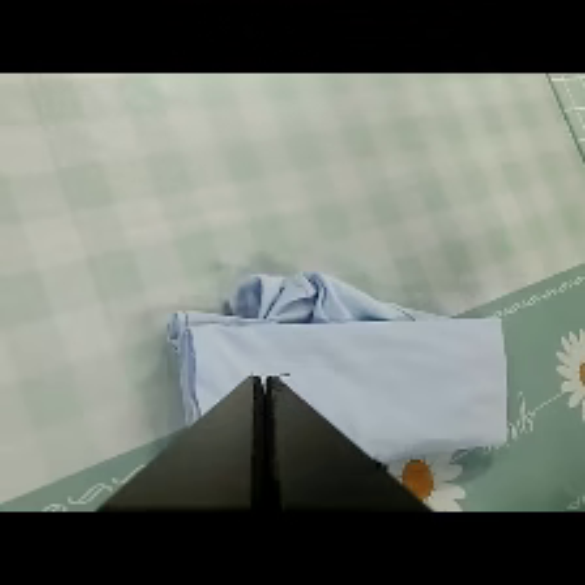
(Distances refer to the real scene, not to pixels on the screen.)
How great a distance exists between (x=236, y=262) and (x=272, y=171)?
4.24 inches

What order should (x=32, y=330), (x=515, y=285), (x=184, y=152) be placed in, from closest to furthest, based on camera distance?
(x=32, y=330) < (x=184, y=152) < (x=515, y=285)

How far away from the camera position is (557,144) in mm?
858

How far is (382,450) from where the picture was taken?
544 mm

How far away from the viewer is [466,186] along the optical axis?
2.442 feet

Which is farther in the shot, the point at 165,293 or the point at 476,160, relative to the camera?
the point at 476,160

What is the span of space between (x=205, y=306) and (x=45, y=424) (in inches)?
6.33

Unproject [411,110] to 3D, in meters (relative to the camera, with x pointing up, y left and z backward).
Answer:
(0.224, -0.162, -0.730)

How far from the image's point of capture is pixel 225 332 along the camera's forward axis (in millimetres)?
503

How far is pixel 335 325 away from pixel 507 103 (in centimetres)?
48.0

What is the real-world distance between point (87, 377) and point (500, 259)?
1.636 feet

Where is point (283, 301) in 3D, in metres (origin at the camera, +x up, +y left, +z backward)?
(0.001, -0.009, -0.540)

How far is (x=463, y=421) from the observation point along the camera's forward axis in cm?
57.8

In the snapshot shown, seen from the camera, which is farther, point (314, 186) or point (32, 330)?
point (314, 186)

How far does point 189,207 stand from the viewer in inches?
21.93

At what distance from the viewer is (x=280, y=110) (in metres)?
0.64

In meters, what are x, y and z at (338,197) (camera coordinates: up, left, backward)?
(0.108, -0.067, -0.644)

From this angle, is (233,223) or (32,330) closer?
(32,330)

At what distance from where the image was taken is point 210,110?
59.3 cm

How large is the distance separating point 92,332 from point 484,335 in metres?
0.36

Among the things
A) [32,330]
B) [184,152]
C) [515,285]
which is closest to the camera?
[32,330]

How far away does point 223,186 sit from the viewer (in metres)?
0.58

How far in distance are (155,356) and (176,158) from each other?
0.598 ft
